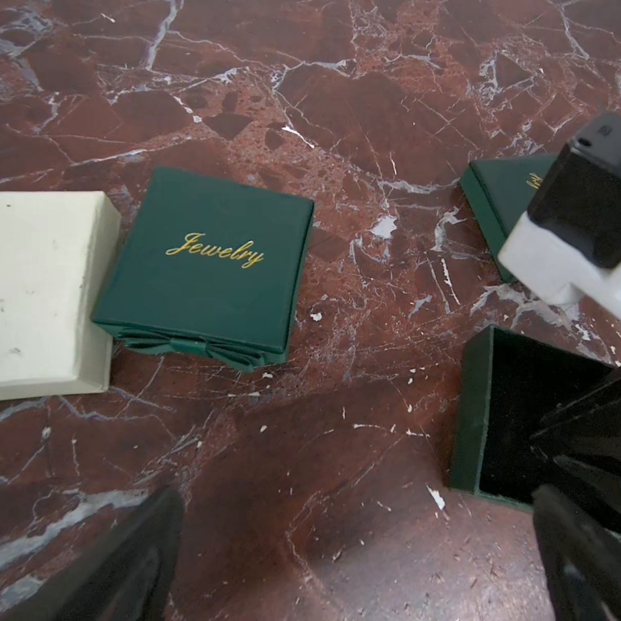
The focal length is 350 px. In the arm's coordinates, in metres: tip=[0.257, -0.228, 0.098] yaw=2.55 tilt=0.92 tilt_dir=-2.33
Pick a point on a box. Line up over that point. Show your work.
Box: at (472, 420)
Going straight down, the gripper lands at: (325, 495)
Gap right in the image ≈ 0.072 m
Gap up in the image ≈ 0.031 m
Image right, in the arm's axes = (cos(yaw), sin(yaw)) = (cos(2.55), sin(2.55)) = (-0.830, 0.558)
Image up, in the arm's axes = (-sin(yaw), cos(yaw)) = (-0.558, -0.830)
Move = gap right × image right + gap up × image up = 0.072 × (-0.830, 0.558) + 0.031 × (-0.558, -0.830) = (-0.077, 0.014) m
Goal = tip + move = (0.257, -0.228) + (-0.077, 0.014) = (0.180, -0.214) m
Length of the move = √((-0.077)² + 0.014²) = 0.078 m
Already lined up (within 0.02 m)? 0.078 ≥ 0.02, so no
